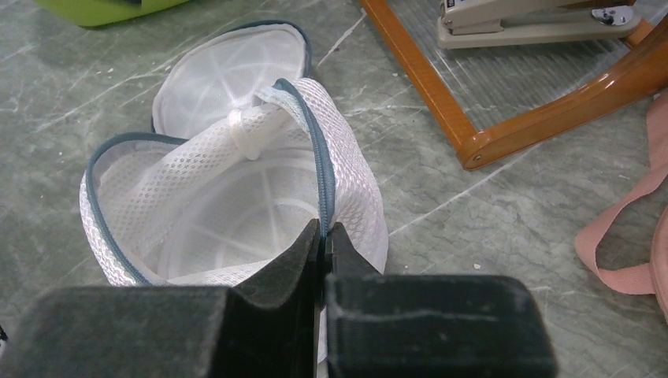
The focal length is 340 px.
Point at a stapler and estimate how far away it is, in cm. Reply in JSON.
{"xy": [479, 23], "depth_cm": 27.1}
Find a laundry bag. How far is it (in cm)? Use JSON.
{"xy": [200, 204], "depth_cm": 22.0}
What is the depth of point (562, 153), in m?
0.260
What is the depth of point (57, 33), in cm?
40.0
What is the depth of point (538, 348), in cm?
3.0
